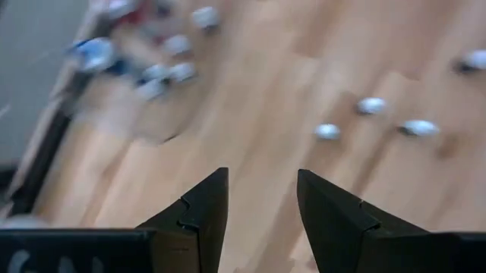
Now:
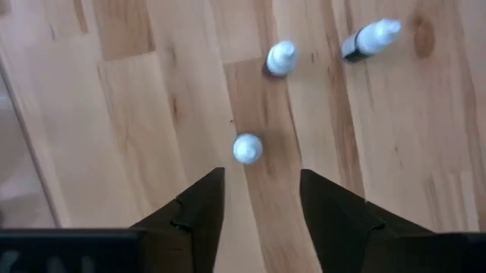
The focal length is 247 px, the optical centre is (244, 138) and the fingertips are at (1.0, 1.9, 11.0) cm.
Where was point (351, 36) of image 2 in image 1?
[409, 121]
